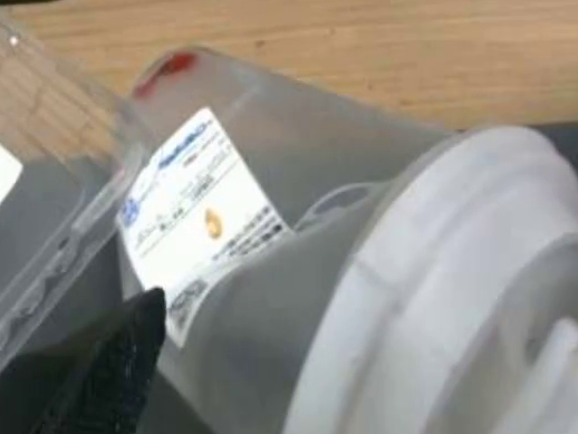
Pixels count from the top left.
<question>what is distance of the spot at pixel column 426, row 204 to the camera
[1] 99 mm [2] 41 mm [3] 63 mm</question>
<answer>1</answer>
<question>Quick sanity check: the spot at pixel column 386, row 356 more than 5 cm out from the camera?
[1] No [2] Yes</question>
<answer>2</answer>
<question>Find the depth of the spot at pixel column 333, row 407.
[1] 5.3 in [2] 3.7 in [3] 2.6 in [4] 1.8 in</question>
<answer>2</answer>
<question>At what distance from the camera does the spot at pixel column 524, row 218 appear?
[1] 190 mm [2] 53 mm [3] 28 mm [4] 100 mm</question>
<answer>4</answer>
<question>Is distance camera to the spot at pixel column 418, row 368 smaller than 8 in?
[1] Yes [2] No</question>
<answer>1</answer>
